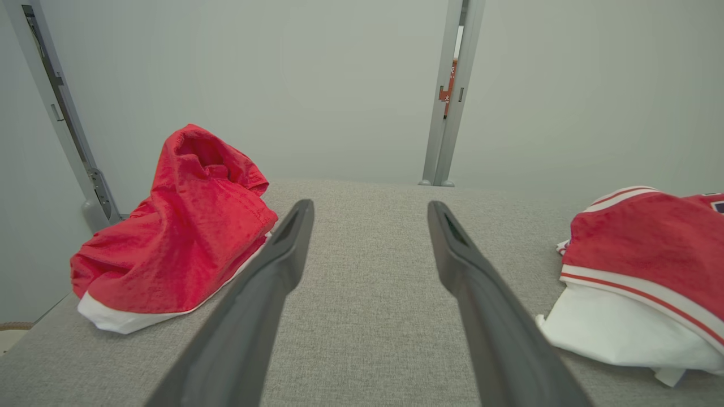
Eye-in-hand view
**the depth at pixel [258, 345]?**
6.4 cm

**Camera distance of pixel [328, 132]?**
73.7 cm

**closest to cam between pixel [97, 50] and pixel [236, 247]?**
pixel [236, 247]

**What's the length of the vector from pixel [258, 345] to pixel [379, 117]?**
70.0 cm

**what's the real distance pixel [236, 247] to pixel [328, 132]**
52.5 cm

**What distance is there between pixel [271, 130] and pixel [97, 50]?**
45.7 cm

